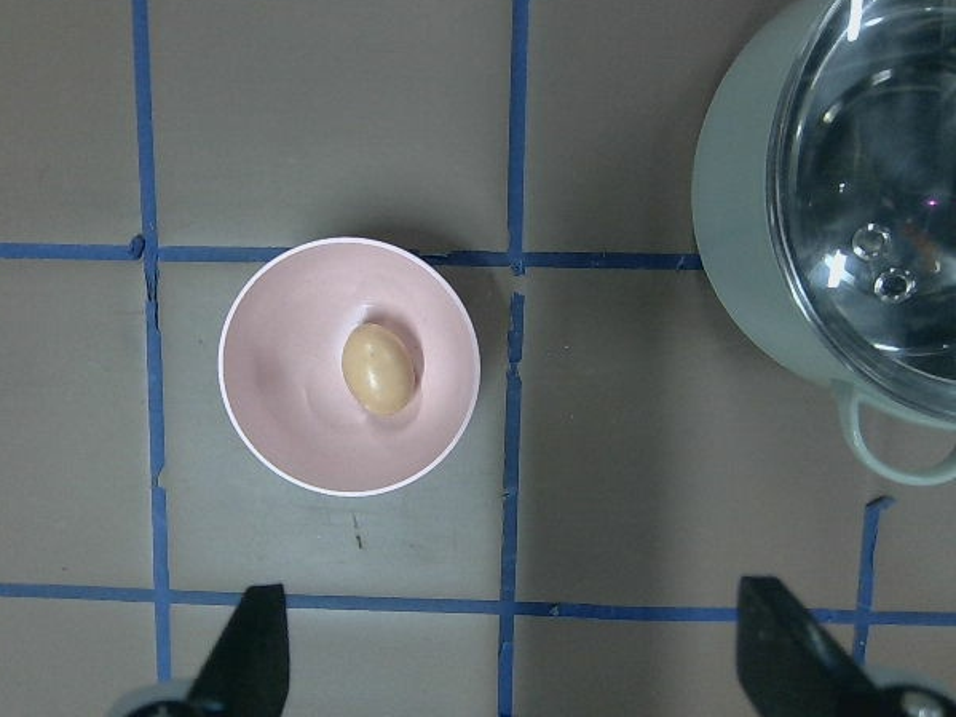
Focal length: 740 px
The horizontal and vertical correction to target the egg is 0.058m to the left and 0.002m up.
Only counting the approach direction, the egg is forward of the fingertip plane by 0.291m.
